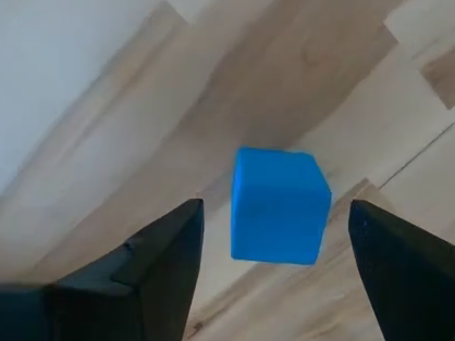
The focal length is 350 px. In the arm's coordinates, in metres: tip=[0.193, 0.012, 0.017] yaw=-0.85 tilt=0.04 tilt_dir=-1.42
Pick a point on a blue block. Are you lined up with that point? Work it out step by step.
Blue block: at (281, 192)
Going straight down, the gripper lands at: (281, 209)
Error right in the picture ≈ 0.000 m
Error up in the picture ≈ 0.006 m
Picture right, in the arm's axes = (cos(yaw), sin(yaw)) = (cos(-0.85), sin(-0.85)) = (0.660, -0.751)
Picture up, in the arm's axes = (-sin(yaw), cos(yaw)) = (0.751, 0.660)
Move = error right * picture right + error up * picture up = 0.000 * (0.660, -0.751) + 0.006 * (0.751, 0.660) = (0.005, 0.004) m
Goal = tip + move = (0.193, 0.012) + (0.005, 0.004) = (0.198, 0.016) m
Distance to move = sqrt(0.005^2 + 0.004^2) = 0.006 m
Lined up (within 0.02 m)? 0.006 < 0.02, so yes
